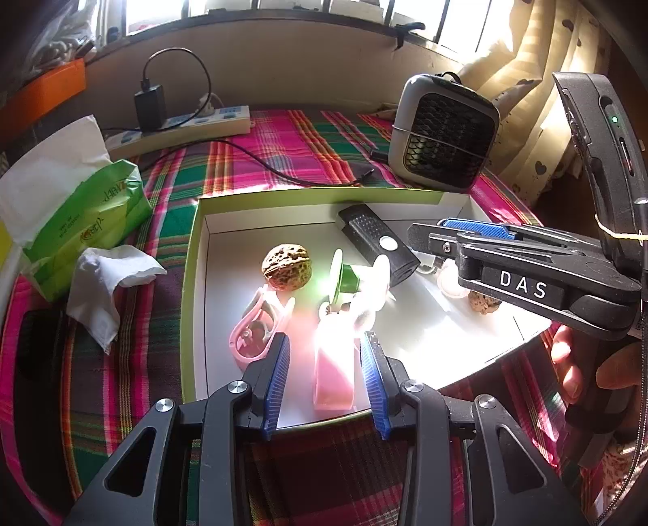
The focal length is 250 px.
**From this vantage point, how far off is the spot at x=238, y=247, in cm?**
17.3 cm

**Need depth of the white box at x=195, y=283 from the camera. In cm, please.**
12.6 cm

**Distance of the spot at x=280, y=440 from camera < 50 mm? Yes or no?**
no

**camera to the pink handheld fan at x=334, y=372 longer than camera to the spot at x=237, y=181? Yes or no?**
no

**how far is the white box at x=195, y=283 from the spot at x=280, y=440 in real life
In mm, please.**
95 mm

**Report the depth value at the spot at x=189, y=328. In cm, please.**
10.5 cm

